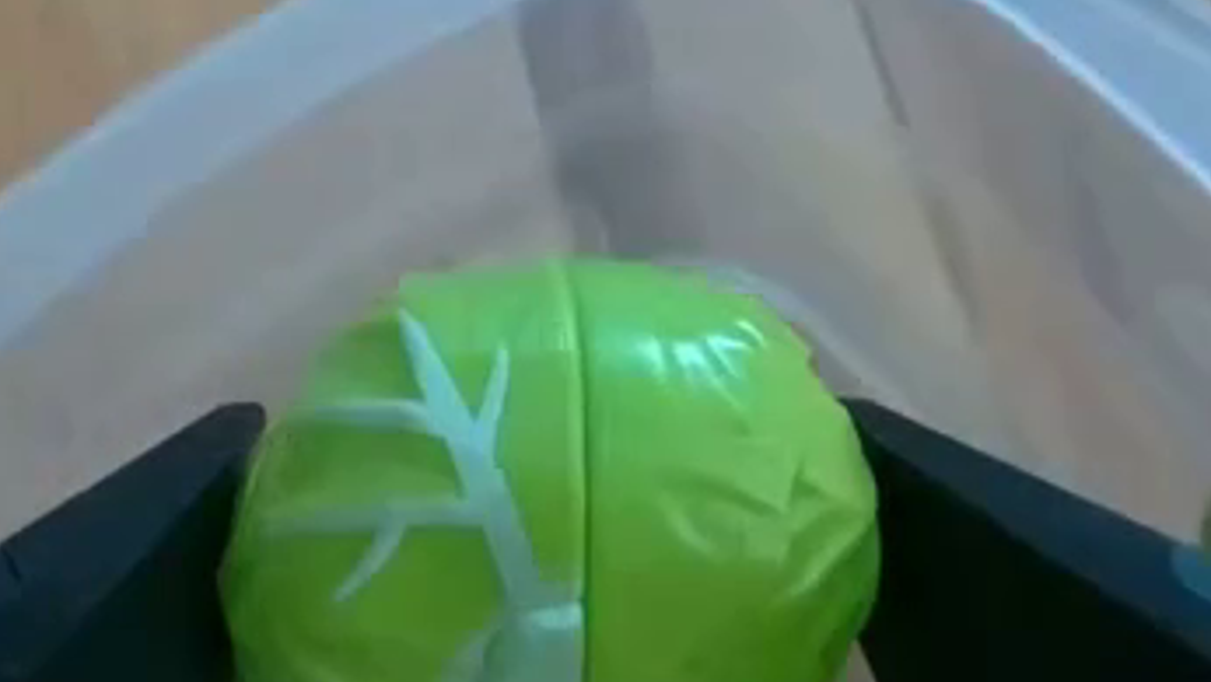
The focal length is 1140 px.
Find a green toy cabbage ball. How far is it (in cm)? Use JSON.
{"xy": [554, 550], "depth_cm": 7.5}
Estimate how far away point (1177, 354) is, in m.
0.131
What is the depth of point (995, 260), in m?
0.136
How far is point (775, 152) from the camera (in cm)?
14.1
